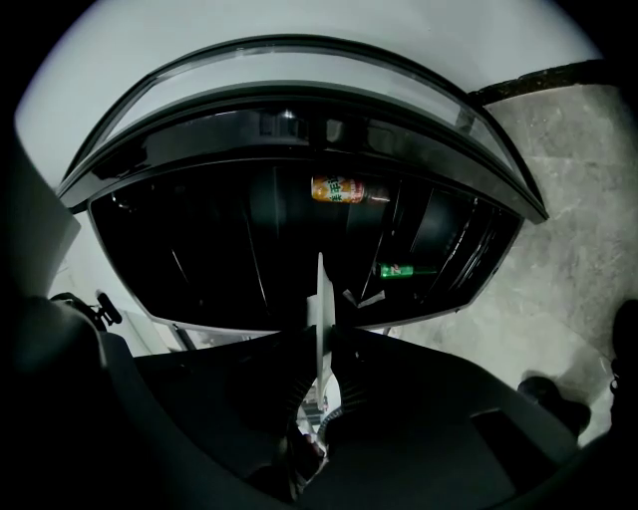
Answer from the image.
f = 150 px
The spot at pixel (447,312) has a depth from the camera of 37.0 centimeters.
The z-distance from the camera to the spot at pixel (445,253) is 45.1 centimeters.
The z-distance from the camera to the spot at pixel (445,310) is 36.0 centimeters.
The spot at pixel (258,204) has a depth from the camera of 38.3 centimeters.
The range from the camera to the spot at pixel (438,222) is 38.0 centimeters.
